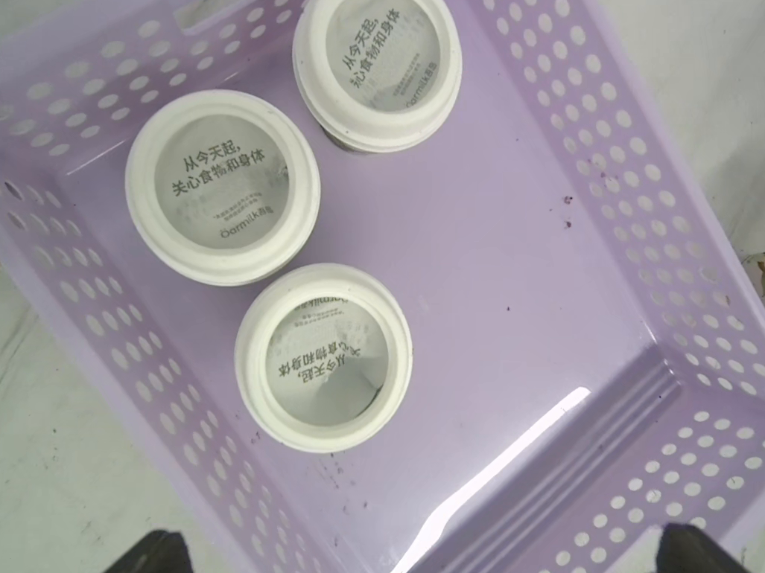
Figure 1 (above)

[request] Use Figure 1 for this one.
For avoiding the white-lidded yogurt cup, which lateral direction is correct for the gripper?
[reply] Right.
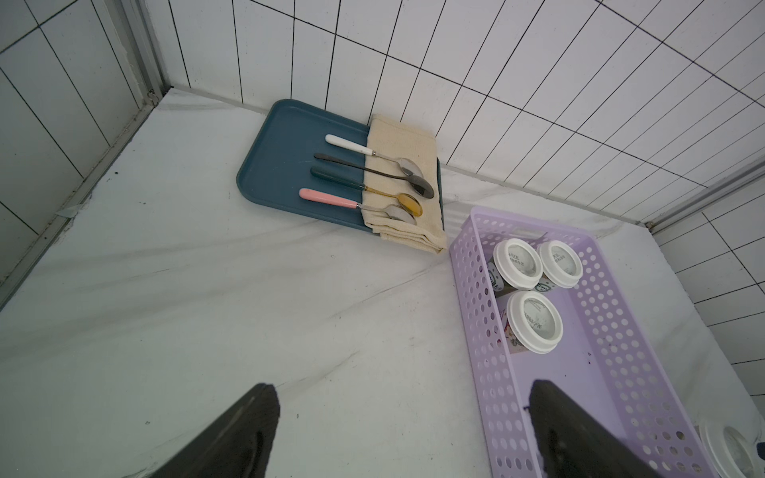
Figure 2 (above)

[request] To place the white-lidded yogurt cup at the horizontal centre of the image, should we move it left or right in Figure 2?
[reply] Left.
